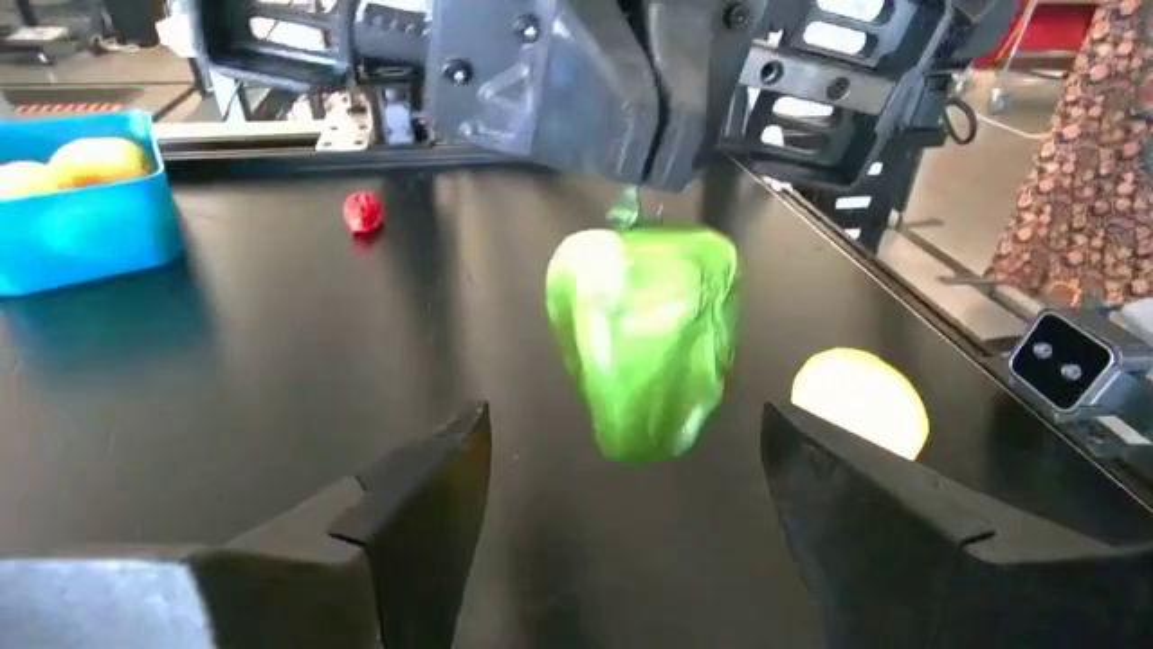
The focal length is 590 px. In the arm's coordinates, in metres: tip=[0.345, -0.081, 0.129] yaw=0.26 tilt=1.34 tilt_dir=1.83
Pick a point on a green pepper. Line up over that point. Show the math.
Green pepper: pixel (642, 298)
Going straight down, the gripper lands at: (634, 431)
Error right in the picture ≈ -0.001 m
Error up in the picture ≈ -0.002 m
Picture right, in the arm's axes = (cos(yaw), sin(yaw)) = (cos(0.26), sin(0.26)) = (0.966, 0.257)
Picture up, in the arm's axes = (-sin(yaw), cos(yaw)) = (-0.257, 0.966)
Move = error right × picture right + error up × picture up = -0.001 × (0.966, 0.257) + (-0.002) × (-0.257, 0.966) = (0.000, -0.002) m
New position = tip + move = (0.345, -0.081) + (0.000, -0.002) = (0.345, -0.083) m
Distance to move = √(0.000² + (-0.002)²) = 0.002 m
Lined up already (within 0.02 m)? 0.002 < 0.02, so yes
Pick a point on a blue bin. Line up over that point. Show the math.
Blue bin: pixel (81, 235)
Going straight down, the gripper lands at: (634, 431)
Error right in the picture ≈ -0.331 m
Error up in the picture ≈ 0.260 m
Picture right, in the arm's axes = (cos(yaw), sin(yaw)) = (cos(0.26), sin(0.26)) = (0.966, 0.257)
Picture up, in the arm's axes = (-sin(yaw), cos(yaw)) = (-0.257, 0.966)
Move = error right × picture right + error up × picture up = -0.331 × (0.966, 0.257) + 0.260 × (-0.257, 0.966) = (-0.387, 0.166) m
New position = tip + move = (0.345, -0.081) + (-0.387, 0.166) = (-0.042, 0.085) m
Distance to move = √((-0.387)² + 0.166²) = 0.421 m
Lined up already (within 0.02 m)? 0.421 ≥ 0.02, so no
